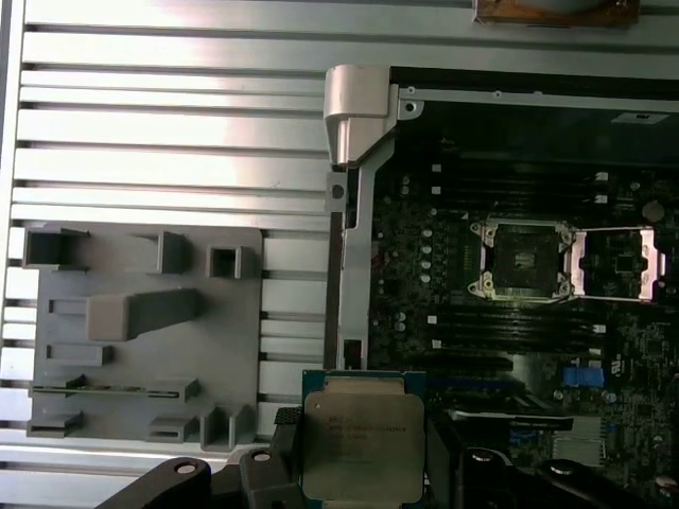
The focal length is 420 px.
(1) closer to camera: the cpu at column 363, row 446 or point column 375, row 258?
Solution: The cpu at column 363, row 446
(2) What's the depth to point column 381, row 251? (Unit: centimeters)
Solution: 38.6 centimeters
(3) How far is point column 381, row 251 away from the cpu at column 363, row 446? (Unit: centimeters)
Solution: 25.2 centimeters
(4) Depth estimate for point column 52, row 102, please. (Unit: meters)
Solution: 0.423 meters
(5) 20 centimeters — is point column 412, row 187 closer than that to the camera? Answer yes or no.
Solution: No
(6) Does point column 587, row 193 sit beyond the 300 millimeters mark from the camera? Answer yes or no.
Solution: Yes
